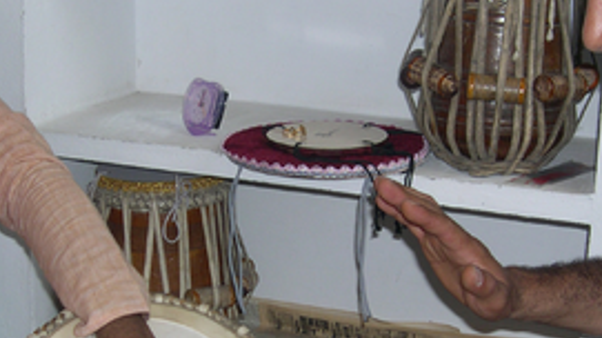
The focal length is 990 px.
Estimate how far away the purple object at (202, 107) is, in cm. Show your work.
Opposite edges: (201, 78), (201, 136)
Actual size ≈ 15.1 cm
Size in the image = 136 - 78 = 58 px
Depth = focal length * actual size / size in the image = 990 * 15.1 / 58 = 257.7 cm
